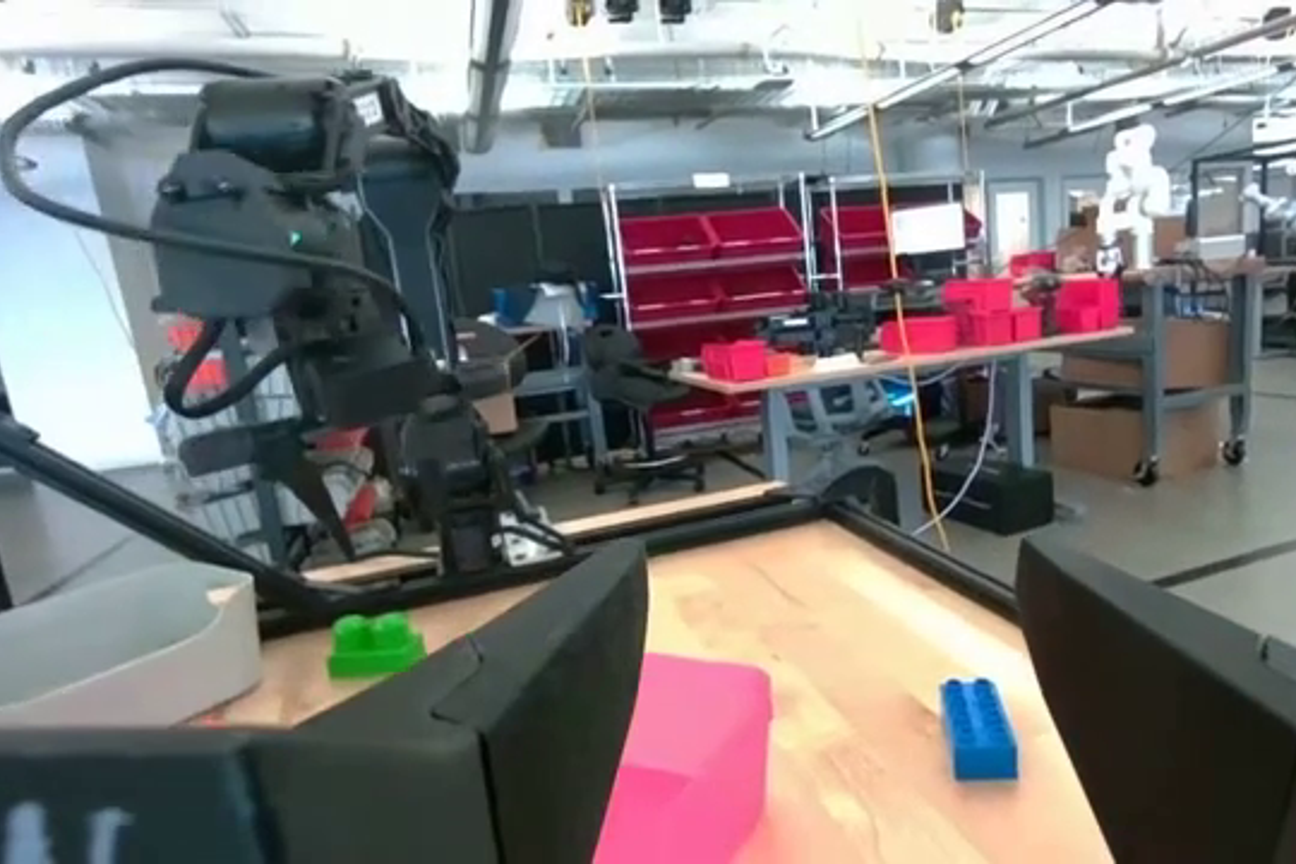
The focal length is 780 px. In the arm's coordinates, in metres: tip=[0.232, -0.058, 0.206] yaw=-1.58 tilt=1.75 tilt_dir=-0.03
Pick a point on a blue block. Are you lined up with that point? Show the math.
Blue block: pixel (985, 754)
Spot straight below the gripper: below the image
Error right in the image ≈ 0.084 m
Error up in the image ≈ 0.253 m
Image right, in the arm's axes = (cos(yaw), sin(yaw)) = (cos(-1.58), sin(-1.58)) = (-0.009, -1.000)
Image up, in the arm's axes = (-sin(yaw), cos(yaw)) = (1.000, -0.009)
Move = error right · image right + error up · image up = 0.084 · (-0.009, -1.000) + 0.253 · (1.000, -0.009) = (0.252, -0.086) m
Target = tip + move = (0.232, -0.058) + (0.252, -0.086) = (0.484, -0.144) m
Length of the move = √(0.252² + (-0.086)²) = 0.266 m
Lined up (within 0.02 m)? 0.266 ≥ 0.02, so no
